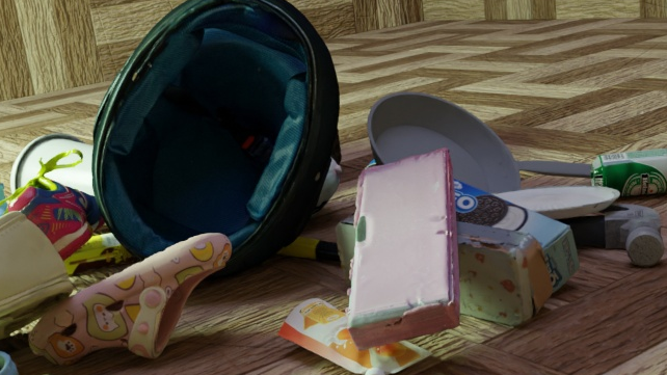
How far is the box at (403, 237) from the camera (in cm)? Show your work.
Opposite edges: (403, 159), (403, 340)
Real span across the view ≈ 15.6 cm
Apparent span = 340 - 159 = 181 px
Focal length ≈ 950 px
Distance = focal length * real span / apparent span = 950 * 15.6 / 181 = 81.9 cm
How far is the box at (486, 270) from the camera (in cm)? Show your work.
Opposite edges: (337, 244), (552, 287)
Real span across the view ≈ 20.2 cm
Apparent span = sqrt((552 - 337)^2 + (287 - 244)^2) = 219 px
Distance = focal length * real span / apparent span = 950 * 20.2 / 219 = 87.6 cm
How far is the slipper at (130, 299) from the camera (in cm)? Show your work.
Opposite edges: (31, 350), (231, 250)
Real span across the view ≈ 19.8 cm
Apparent span = sqrt((231 - 31)^2 + (350 - 250)^2) = 224 px
Distance = focal length * real span / apparent span = 950 * 19.8 / 224 = 84.0 cm
